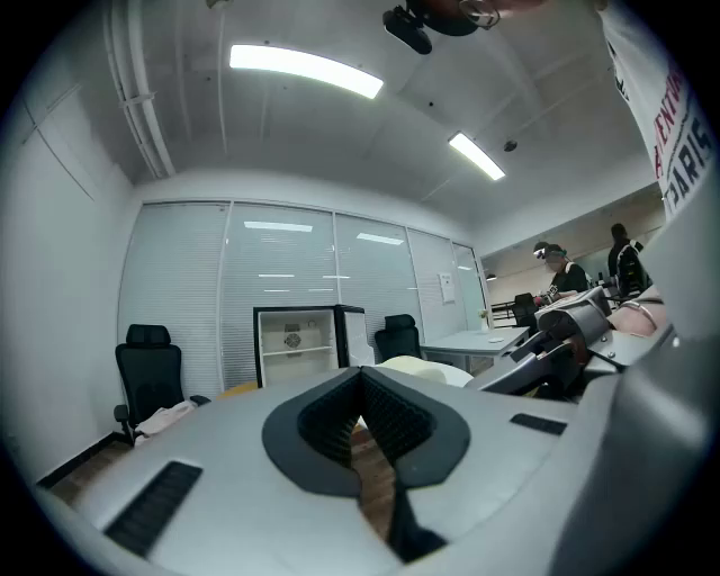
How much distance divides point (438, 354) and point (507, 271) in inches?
161.32

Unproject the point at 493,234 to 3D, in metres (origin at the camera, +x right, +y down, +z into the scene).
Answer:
(2.790, -1.088, 2.946)

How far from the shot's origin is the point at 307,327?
3.176 feet

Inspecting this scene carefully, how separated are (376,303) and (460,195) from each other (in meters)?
3.188

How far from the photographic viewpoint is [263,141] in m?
1.625

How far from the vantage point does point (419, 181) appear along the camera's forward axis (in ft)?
9.310

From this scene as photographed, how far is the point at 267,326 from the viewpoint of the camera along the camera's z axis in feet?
2.805

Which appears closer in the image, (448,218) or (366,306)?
(366,306)

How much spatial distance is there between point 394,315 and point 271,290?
1.200m

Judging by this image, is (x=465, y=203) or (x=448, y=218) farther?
(x=465, y=203)

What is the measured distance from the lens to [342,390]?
0.283 feet

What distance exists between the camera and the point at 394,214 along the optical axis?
226.2cm

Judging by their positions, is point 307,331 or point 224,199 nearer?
point 307,331

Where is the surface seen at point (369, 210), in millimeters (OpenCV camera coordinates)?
(120, -971, 2070)

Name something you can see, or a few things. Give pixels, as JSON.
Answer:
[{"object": "fridge", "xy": [295, 348]}]

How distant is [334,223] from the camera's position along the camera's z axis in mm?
1794

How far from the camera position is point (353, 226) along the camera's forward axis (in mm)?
1897

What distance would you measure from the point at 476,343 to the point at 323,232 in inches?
75.05
